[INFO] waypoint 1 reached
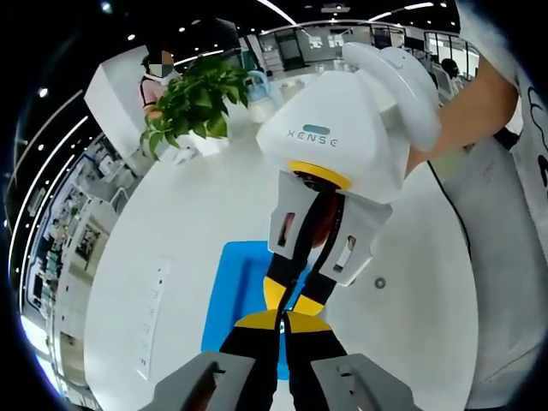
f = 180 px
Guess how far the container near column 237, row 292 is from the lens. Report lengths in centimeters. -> about 26.6 cm
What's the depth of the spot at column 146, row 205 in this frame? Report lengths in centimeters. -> about 55.8 cm
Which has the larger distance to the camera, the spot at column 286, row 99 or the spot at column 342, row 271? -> the spot at column 286, row 99
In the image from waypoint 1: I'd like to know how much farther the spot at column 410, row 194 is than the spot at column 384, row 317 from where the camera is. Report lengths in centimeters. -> about 8.9 cm
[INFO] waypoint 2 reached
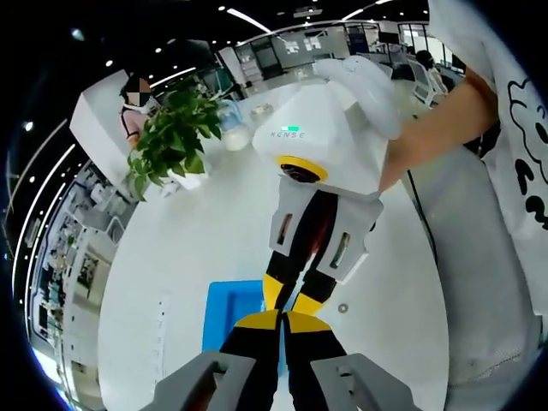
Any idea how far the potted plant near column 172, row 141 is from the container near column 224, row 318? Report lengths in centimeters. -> about 44.5 cm
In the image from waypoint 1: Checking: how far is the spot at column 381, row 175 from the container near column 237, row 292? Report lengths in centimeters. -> about 26.6 cm
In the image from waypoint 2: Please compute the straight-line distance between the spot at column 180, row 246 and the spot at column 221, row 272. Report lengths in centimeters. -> about 19.6 cm
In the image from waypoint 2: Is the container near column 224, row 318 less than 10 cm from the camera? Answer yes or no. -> no
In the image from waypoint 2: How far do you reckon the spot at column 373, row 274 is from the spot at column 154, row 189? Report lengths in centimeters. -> about 104.5 cm
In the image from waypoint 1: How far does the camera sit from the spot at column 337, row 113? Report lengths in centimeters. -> about 6.1 cm
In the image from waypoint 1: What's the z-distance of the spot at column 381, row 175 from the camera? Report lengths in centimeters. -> about 6.5 cm
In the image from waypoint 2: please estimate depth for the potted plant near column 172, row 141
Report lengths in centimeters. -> about 38.2 cm
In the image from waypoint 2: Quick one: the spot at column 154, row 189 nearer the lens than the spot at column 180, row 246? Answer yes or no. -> no
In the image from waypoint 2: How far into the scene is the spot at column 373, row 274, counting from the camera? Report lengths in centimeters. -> about 26.9 cm
